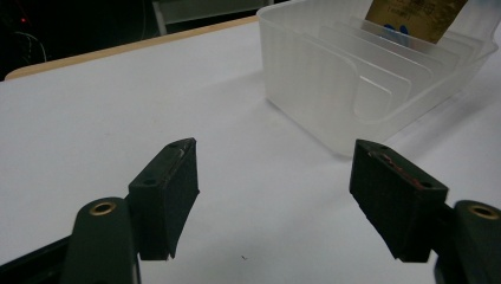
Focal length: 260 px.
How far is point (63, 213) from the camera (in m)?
0.194
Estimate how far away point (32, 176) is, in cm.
21.9
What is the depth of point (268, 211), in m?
0.193
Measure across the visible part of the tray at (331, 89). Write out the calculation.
Physical size ≈ 22.4 cm
Edge pixels: (265, 78), (470, 78)
Size in pixels = 470 − 265 = 205 px
